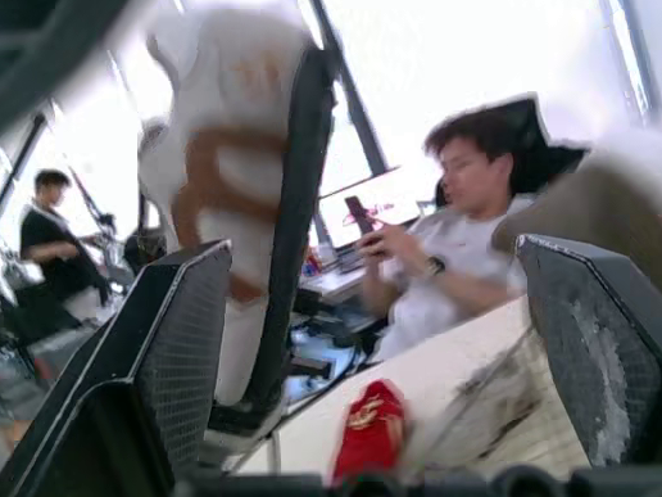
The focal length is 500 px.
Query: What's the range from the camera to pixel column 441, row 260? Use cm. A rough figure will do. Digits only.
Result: 104
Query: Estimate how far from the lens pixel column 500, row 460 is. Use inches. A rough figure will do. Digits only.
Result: 19
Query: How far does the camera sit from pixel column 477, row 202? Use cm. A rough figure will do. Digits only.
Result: 114
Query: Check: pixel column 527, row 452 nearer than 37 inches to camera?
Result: Yes
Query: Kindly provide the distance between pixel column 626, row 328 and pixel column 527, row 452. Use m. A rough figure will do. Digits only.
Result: 0.49
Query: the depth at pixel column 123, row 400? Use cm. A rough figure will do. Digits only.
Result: 6
